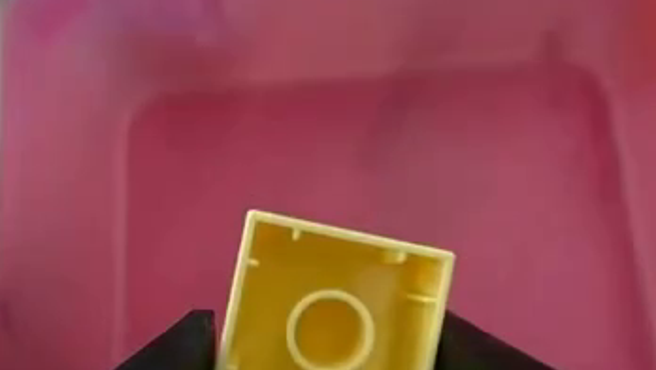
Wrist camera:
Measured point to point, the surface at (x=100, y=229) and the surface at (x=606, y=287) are 162 mm apart.
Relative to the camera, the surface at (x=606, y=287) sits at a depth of 196 mm.
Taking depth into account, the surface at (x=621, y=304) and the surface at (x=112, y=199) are 167 mm apart.
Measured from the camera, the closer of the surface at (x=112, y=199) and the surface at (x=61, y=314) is the surface at (x=61, y=314).
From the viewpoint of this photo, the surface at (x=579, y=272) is 198 mm away.
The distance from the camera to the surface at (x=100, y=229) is 197 mm.
